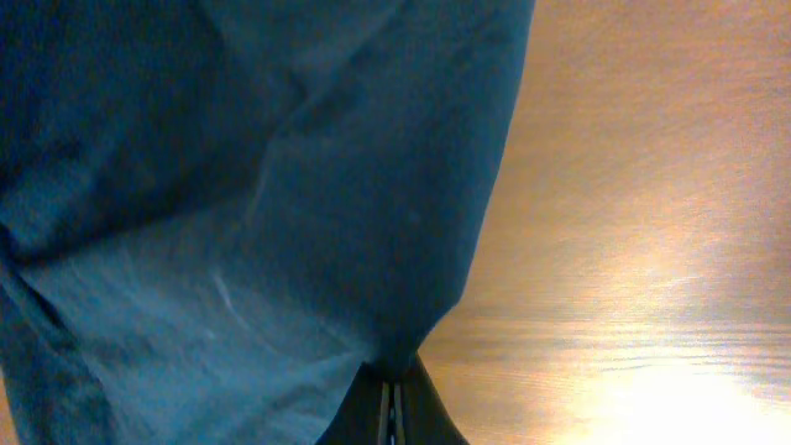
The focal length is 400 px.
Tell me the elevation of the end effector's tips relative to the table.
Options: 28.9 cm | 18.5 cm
18.5 cm
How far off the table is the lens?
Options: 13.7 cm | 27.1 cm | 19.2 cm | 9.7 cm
27.1 cm
